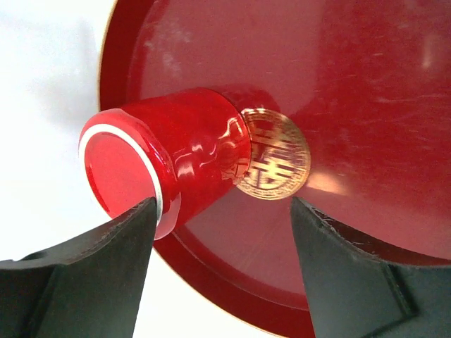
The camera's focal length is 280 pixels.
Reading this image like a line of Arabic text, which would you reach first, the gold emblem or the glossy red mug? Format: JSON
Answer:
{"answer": "the gold emblem"}
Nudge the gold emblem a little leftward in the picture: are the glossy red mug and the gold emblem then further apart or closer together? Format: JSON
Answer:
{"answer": "closer together"}
